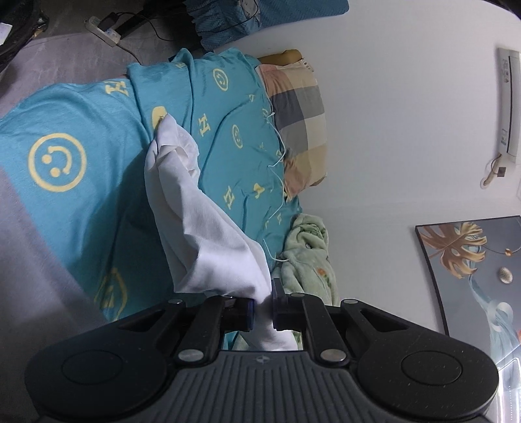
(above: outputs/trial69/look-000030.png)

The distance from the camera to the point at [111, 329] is 64 millimeters.
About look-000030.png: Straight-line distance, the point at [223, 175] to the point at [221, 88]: 265 millimeters.
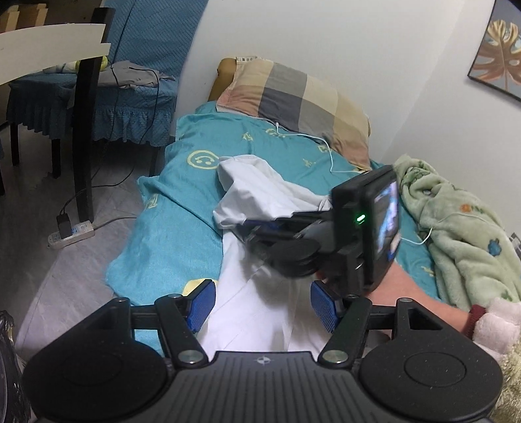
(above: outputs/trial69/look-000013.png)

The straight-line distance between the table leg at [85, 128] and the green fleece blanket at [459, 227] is 1092 millimeters.
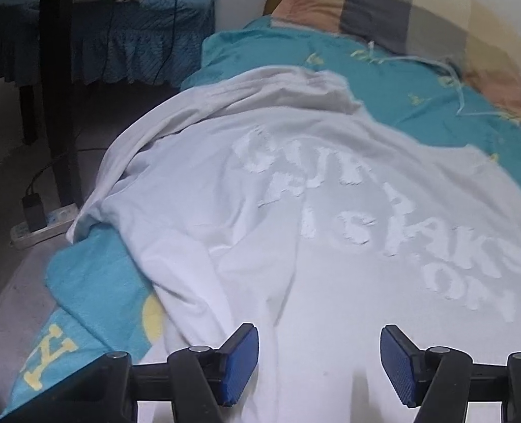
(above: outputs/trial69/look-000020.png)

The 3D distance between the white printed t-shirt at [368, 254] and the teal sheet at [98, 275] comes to 205 millimeters.
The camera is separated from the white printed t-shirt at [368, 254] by 286 millimeters.
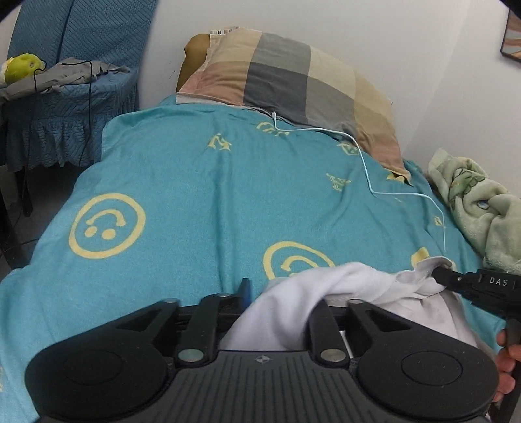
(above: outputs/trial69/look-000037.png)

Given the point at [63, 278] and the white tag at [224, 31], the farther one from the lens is the white tag at [224, 31].
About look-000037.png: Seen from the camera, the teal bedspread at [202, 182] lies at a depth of 204 millimeters.
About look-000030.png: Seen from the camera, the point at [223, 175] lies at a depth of 585 millimeters.
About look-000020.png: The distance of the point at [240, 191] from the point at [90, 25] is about 755 millimeters.
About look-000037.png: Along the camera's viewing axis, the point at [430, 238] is 281 millimeters out.
